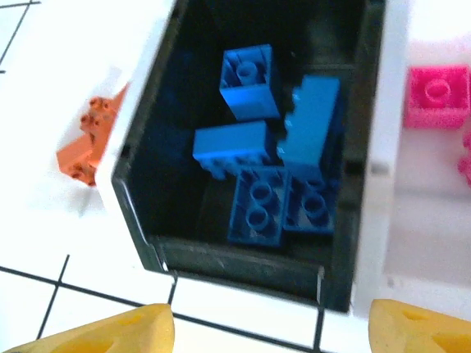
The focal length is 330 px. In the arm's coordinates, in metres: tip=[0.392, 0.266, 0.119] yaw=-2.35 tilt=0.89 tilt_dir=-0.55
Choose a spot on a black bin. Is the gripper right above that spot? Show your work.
Black bin: pixel (176, 208)
Going straight down, the gripper lands at: (320, 326)
Error right in the image ~ -0.077 m
Error up in the image ~ 0.068 m
Image right, in the arm's axes = (cos(yaw), sin(yaw)) = (cos(-2.35), sin(-2.35)) = (-0.703, -0.711)
Image up, in the arm's axes = (-sin(yaw), cos(yaw)) = (0.711, -0.703)
Move = error right * image right + error up * image up = -0.077 * (-0.703, -0.711) + 0.068 * (0.711, -0.703) = (0.102, 0.007) m
New position = tip + move = (0.392, 0.266) + (0.102, 0.007) = (0.494, 0.273) m
Distance to move = sqrt(0.102**2 + 0.007**2) = 0.102 m
Lined up (within 0.02 m)? 0.102 >= 0.02, so no
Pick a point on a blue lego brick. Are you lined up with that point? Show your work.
Blue lego brick: pixel (250, 85)
Going straight down, the gripper lands at: (320, 326)
Error right in the image ~ -0.025 m
Error up in the image ~ 0.142 m
Image right, in the arm's axes = (cos(yaw), sin(yaw)) = (cos(-2.35), sin(-2.35)) = (-0.703, -0.711)
Image up, in the arm's axes = (-sin(yaw), cos(yaw)) = (0.711, -0.703)
Move = error right * image right + error up * image up = -0.025 * (-0.703, -0.711) + 0.142 * (0.711, -0.703) = (0.119, -0.082) m
New position = tip + move = (0.392, 0.266) + (0.119, -0.082) = (0.511, 0.184) m
Distance to move = sqrt(0.119**2 + (-0.082)**2) = 0.145 m
Lined up (within 0.02 m)? 0.145 >= 0.02, so no
